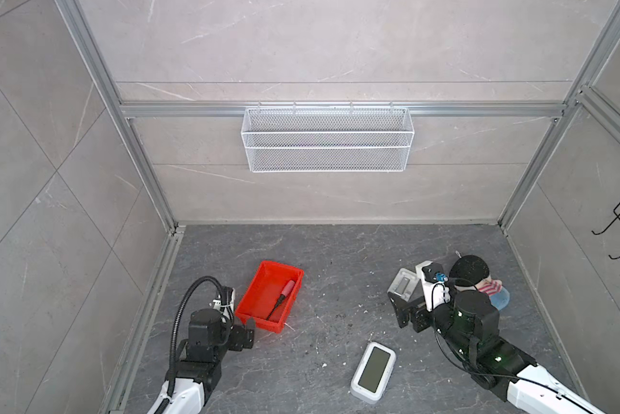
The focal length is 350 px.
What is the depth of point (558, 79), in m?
0.895
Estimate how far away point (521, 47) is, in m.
0.845
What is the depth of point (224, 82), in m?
0.896
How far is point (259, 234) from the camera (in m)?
1.208
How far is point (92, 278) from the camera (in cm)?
86.3
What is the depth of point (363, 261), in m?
1.133
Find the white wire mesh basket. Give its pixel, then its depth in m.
(270, 145), 0.959 m
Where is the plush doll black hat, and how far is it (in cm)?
(468, 269), 100.0 cm
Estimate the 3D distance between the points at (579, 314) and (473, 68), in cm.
70.6
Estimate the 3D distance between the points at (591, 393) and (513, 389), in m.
0.566
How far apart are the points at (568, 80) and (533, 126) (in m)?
0.129
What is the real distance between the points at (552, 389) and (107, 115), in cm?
113.4
